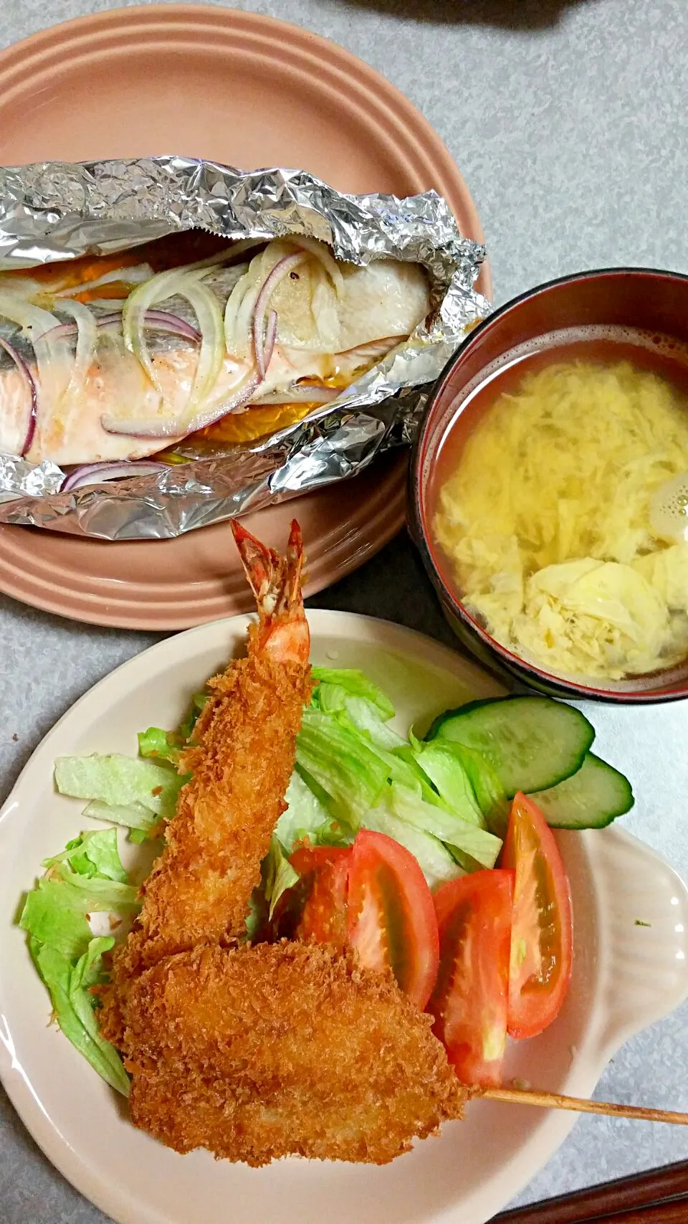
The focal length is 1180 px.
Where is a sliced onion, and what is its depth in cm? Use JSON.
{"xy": [178, 422], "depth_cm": 36.2}
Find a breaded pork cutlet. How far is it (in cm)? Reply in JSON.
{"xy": [283, 1056], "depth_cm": 31.9}
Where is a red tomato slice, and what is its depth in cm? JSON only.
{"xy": [537, 921], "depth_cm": 34.7}
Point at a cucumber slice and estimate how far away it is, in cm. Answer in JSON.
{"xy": [520, 738], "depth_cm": 34.4}
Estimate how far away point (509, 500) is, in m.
0.328
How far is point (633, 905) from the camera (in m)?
0.330
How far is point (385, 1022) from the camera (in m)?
0.323
